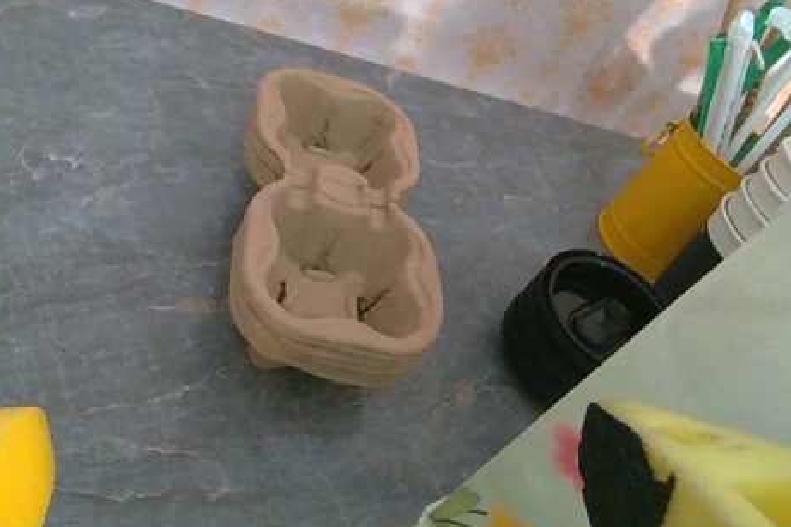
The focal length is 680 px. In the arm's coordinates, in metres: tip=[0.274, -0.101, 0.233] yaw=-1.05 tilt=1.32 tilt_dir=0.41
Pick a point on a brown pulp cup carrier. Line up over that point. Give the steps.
Brown pulp cup carrier: pixel (333, 280)
Going straight down, the gripper lands: below the picture
Gap right in the picture: about 0.086 m
Gap up in the picture: about 0.204 m
Picture right, in the arm's axes = (cos(yaw), sin(yaw)) = (cos(-1.05), sin(-1.05)) = (0.498, -0.867)
Picture up, in the arm's axes = (-sin(yaw), cos(yaw)) = (0.867, 0.498)
Move = gap right * picture right + gap up * picture up = 0.086 * (0.498, -0.867) + 0.204 * (0.867, 0.498) = (0.220, 0.027) m
Target = tip + move = (0.274, -0.101) + (0.220, 0.027) = (0.494, -0.074) m
Distance to move = sqrt(0.220^2 + 0.027^2) = 0.222 m
Lined up already (within 0.02 m)? 0.222 >= 0.02, so no
